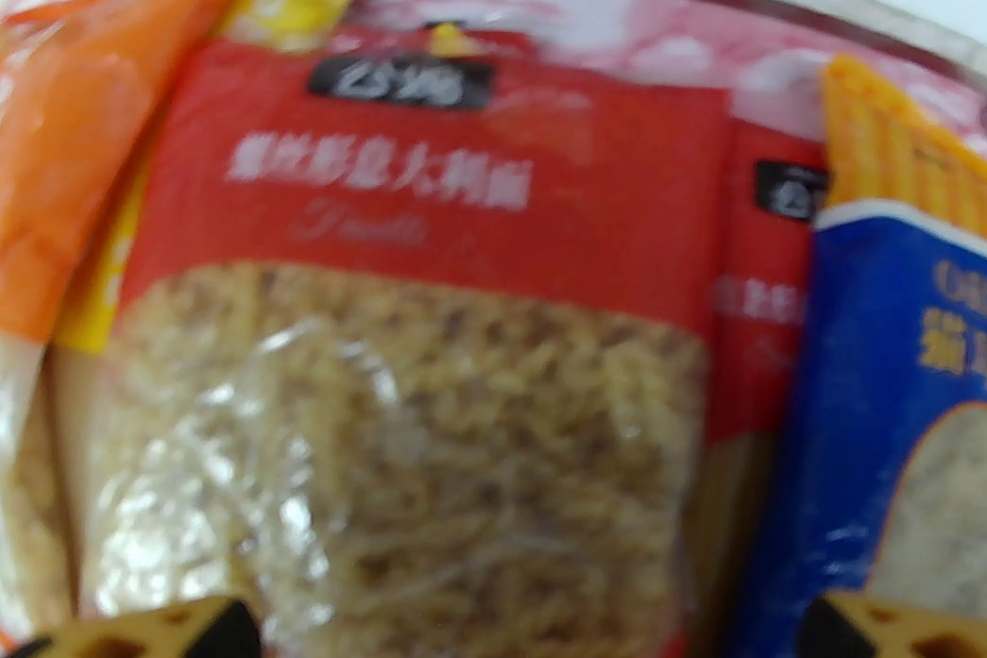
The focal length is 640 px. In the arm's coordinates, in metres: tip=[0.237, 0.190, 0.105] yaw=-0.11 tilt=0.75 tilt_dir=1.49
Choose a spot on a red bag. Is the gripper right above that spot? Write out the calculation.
Red bag: at (416, 412)
Going straight down, the gripper lands at: (544, 617)
Offset right in the image ≈ -0.027 m
Offset up in the image ≈ 0.044 m
Image right, in the arm's axes = (cos(yaw), sin(yaw)) = (cos(-0.11), sin(-0.11)) = (0.994, -0.110)
Image up, in the arm's axes = (-sin(yaw), cos(yaw)) = (0.110, 0.994)
Move = offset right × image right + offset up × image up = -0.027 × (0.994, -0.110) + 0.044 × (0.110, 0.994) = (-0.022, 0.047) m
New position = tip + move = (0.237, 0.190) + (-0.022, 0.047) = (0.215, 0.237) m
Length of the move = √((-0.022)² + 0.047²) = 0.052 m
Lined up (within 0.02 m)? 0.052 ≥ 0.02, so no
